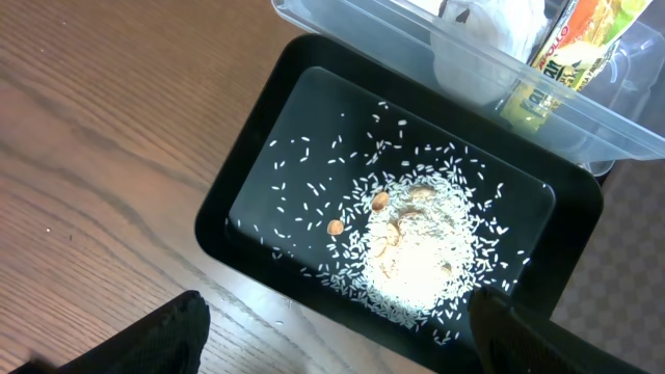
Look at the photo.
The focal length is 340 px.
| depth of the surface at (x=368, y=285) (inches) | 11.3 |
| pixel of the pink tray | Not visible. |
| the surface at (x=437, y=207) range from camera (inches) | 11.2 |
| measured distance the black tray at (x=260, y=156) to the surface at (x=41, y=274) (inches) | 8.5 |
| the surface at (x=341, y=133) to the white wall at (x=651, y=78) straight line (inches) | No white wall in view. |
